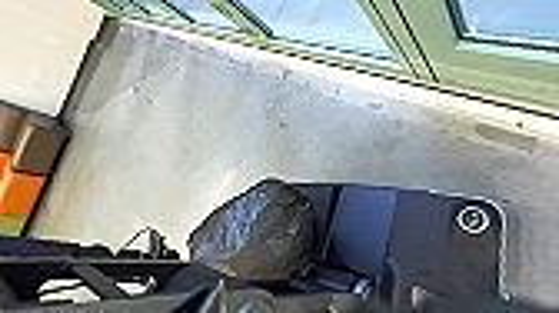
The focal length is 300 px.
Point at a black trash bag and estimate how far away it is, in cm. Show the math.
Pixel: (251, 241)
Edge pixels: (197, 229), (311, 229)
Size in pixels = 311 - 197 = 114 px
Real size ~ 28.5 cm
Depth = focal length * real size / size in pixels = 300 * 28.5 / 114 = 75.0 cm
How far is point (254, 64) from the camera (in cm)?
166.5
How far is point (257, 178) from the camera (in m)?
1.41
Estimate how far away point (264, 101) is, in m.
1.53
